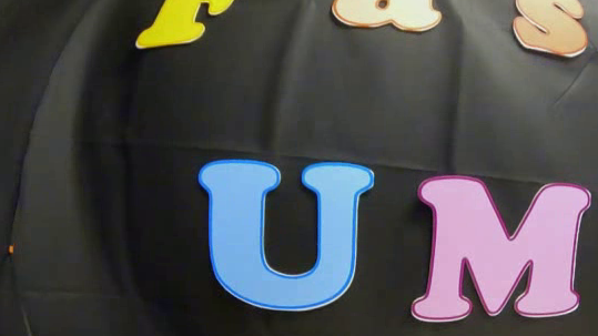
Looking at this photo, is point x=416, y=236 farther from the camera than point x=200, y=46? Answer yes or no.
No
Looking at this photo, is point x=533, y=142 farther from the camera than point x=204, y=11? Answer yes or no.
No
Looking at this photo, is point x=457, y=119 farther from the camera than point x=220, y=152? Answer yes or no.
No
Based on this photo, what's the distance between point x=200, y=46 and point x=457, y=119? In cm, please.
About 60.7 centimetres
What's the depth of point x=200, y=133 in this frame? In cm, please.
About 74.2 centimetres
